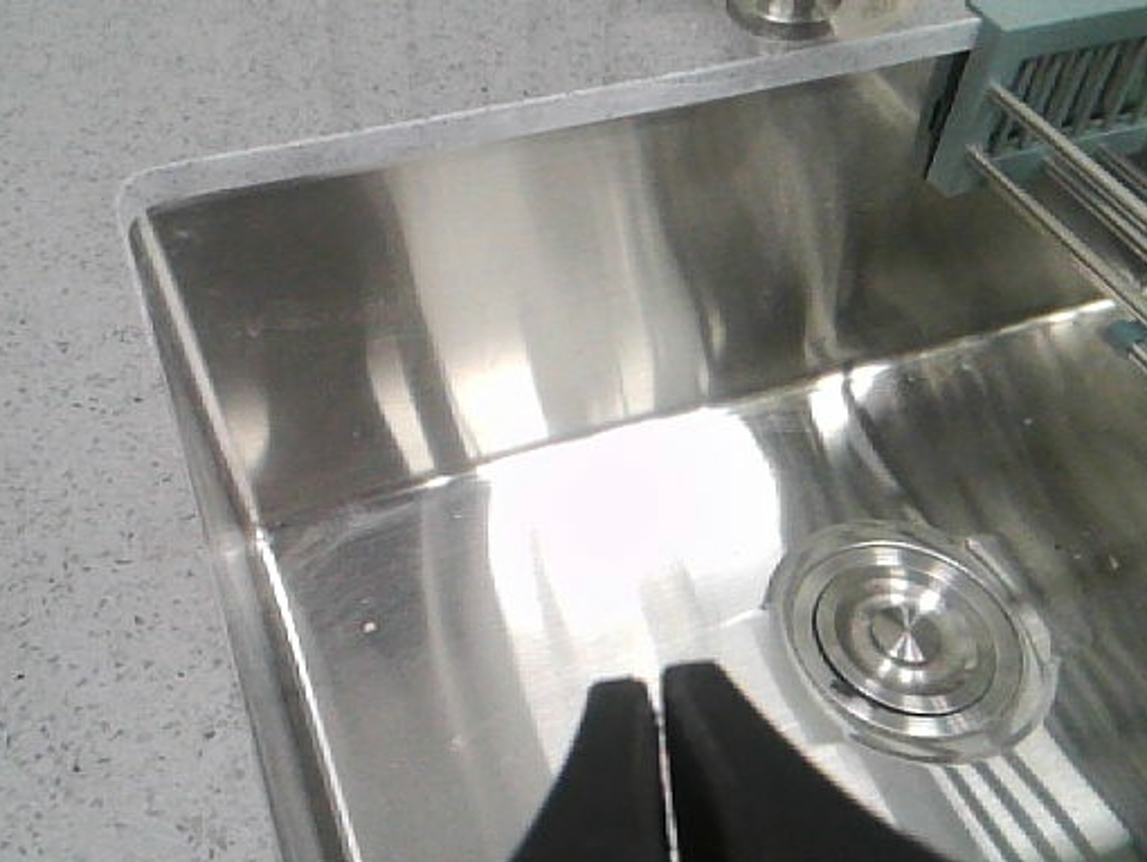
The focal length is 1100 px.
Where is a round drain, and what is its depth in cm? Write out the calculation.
Location: (914, 635)
Edge pixels: (814, 539), (1016, 741)
Size in the image = sqrt((1016 - 814)^2 + (741 - 539)^2) = 286 px
Real size ≈ 12.8 cm
Depth = focal length * real size / size in the image = 1100 * 12.8 / 286 = 49.2 cm
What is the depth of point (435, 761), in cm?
45.5
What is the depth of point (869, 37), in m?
0.46
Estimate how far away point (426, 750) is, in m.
0.46
